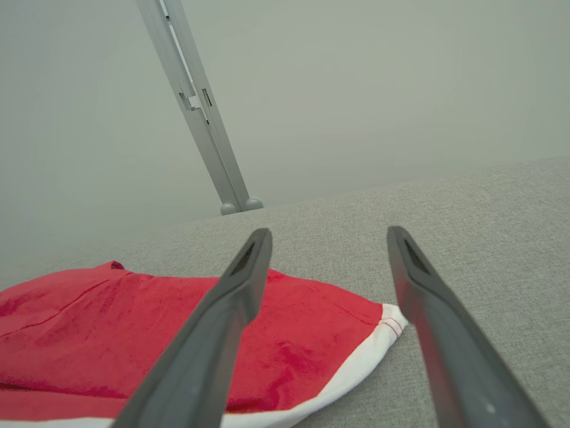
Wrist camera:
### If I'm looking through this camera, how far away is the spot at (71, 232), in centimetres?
About 84.9 centimetres

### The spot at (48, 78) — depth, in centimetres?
About 63.8 centimetres

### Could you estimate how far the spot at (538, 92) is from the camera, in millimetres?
About 533 millimetres

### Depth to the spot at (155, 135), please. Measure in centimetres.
About 68.0 centimetres

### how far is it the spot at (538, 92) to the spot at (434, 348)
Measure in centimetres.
About 72.6 centimetres

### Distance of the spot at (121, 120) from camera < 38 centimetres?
Nope

